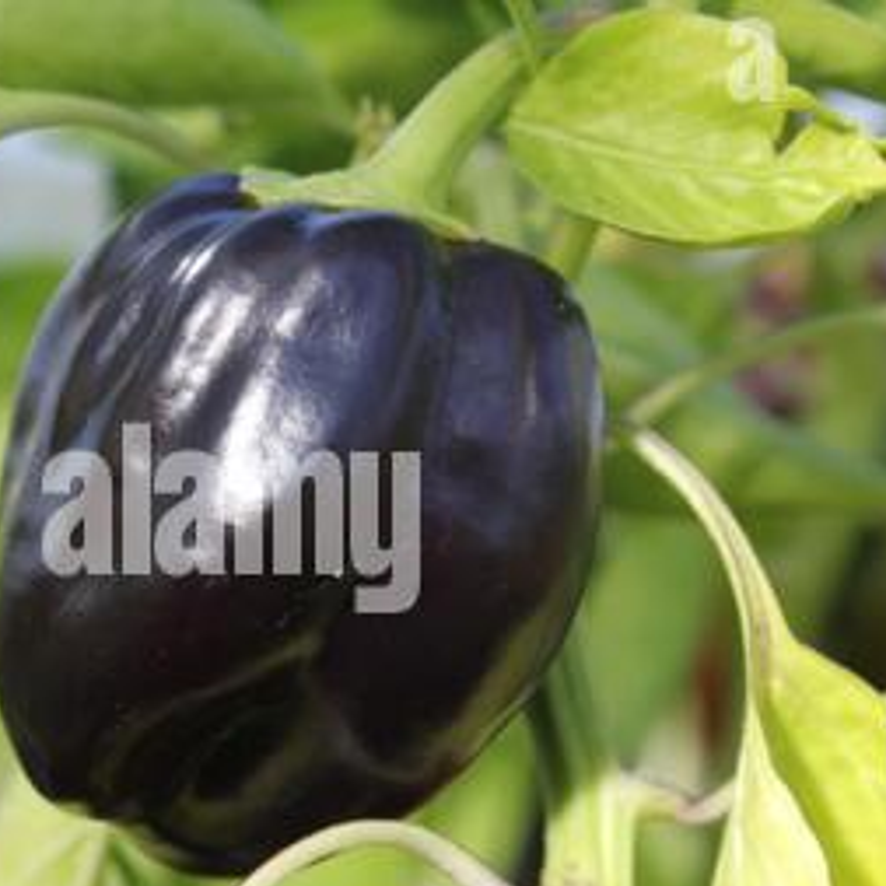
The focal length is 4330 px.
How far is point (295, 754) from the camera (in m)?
0.589
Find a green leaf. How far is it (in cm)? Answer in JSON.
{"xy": [835, 807], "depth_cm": 58.0}
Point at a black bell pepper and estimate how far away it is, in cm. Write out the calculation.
Location: (257, 400)
Edge pixels: (152, 849), (418, 225)
Size in the image = sqrt((418 - 152)^2 + (849 - 225)^2) = 678 px
Real size: about 8.9 cm
Distance = focal length * real size / size in the image = 4330 * 8.9 / 678 = 56.8 cm
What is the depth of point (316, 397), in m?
0.563
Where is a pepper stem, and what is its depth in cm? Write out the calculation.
Location: (450, 124)
Edge pixels: (393, 190), (520, 40)
Size in the image = sqrt((520 - 393)^2 + (190 - 40)^2) = 197 px
Real size: about 2.7 cm
Distance = focal length * real size / size in the image = 4330 * 2.7 / 197 = 59.3 cm
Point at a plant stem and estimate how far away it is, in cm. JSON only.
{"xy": [590, 870], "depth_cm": 60.0}
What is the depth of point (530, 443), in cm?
56.5
